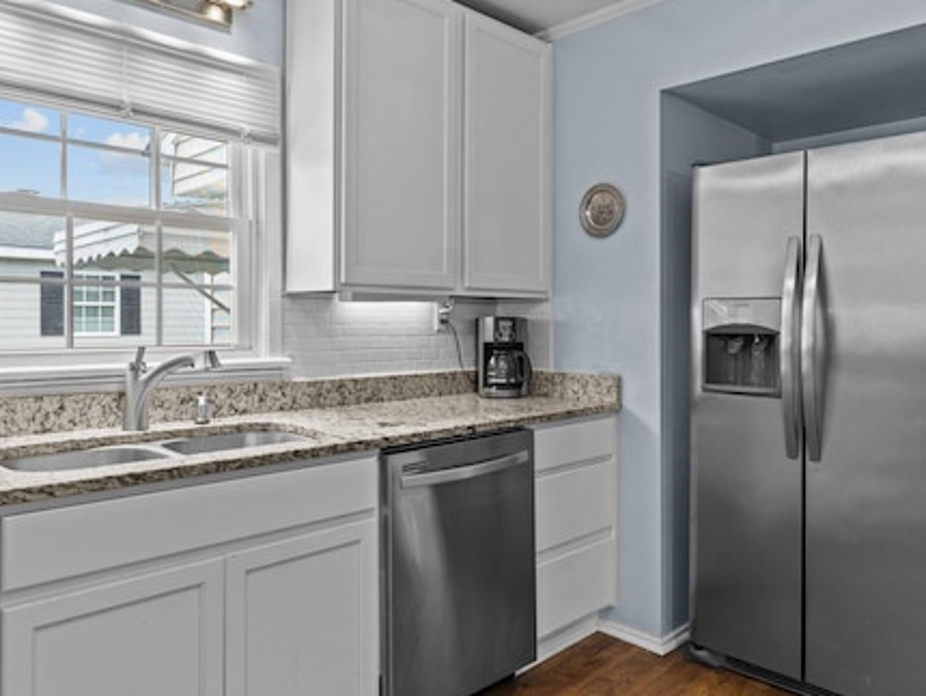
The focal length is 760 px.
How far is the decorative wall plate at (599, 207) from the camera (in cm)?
312.9
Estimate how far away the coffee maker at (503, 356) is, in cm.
323.1
